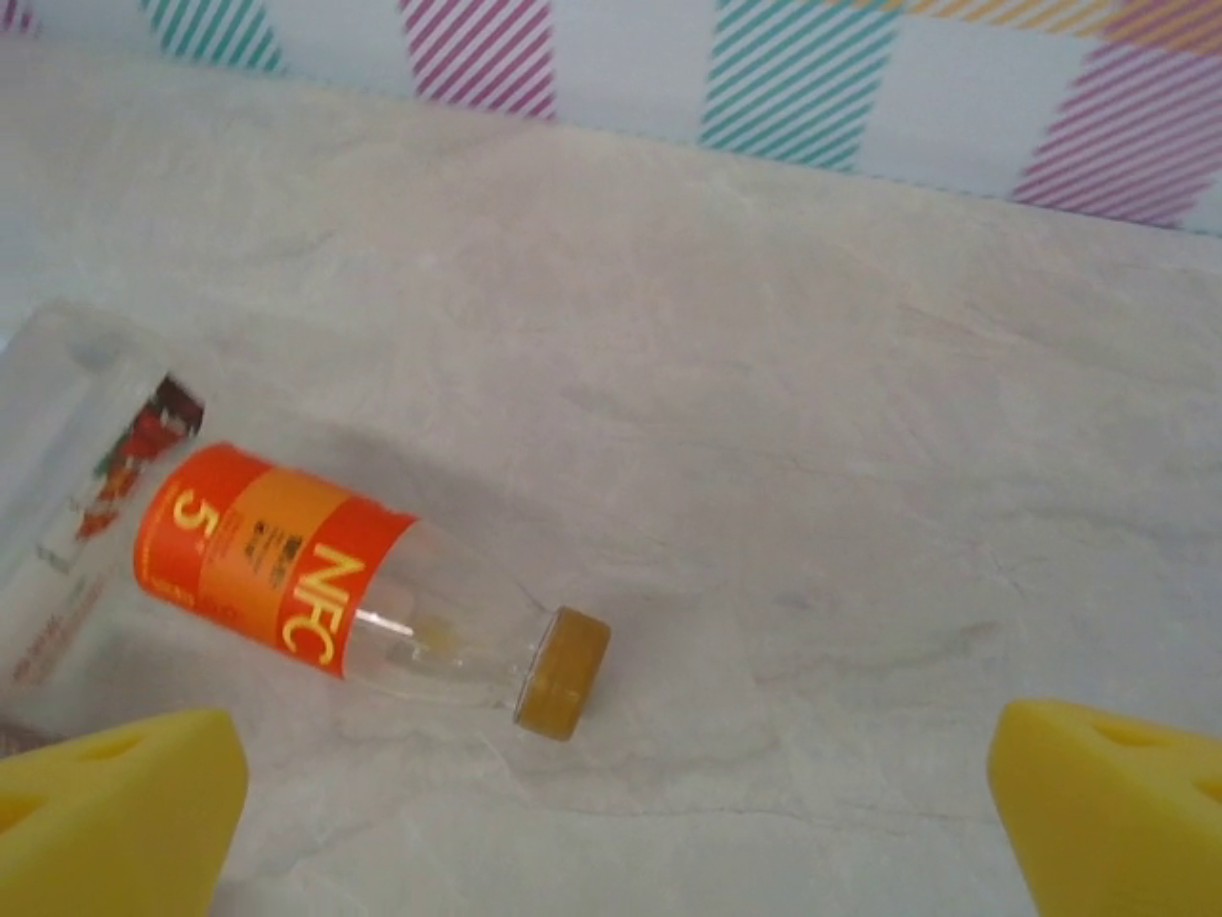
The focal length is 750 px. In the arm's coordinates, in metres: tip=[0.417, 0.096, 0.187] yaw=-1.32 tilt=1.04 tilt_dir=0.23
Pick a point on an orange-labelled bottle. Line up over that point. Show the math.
Orange-labelled bottle: at (289, 570)
Where the gripper would land: (596, 869)
Error right in the image ≈ -0.093 m
Error up in the image ≈ 0.075 m
Image right, in the arm's axes = (cos(yaw), sin(yaw)) = (cos(-1.32), sin(-1.32)) = (0.248, -0.969)
Image up, in the arm's axes = (-sin(yaw), cos(yaw)) = (0.969, 0.248)
Move = error right × image right + error up × image up = -0.093 × (0.248, -0.969) + 0.075 × (0.969, 0.248) = (0.050, 0.109) m
Target = tip + move = (0.417, 0.096) + (0.050, 0.109) = (0.467, 0.205) m
Distance to move = √(0.050² + 0.109²) = 0.120 m
Lined up already (within 0.02 m)? 0.120 ≥ 0.02, so no
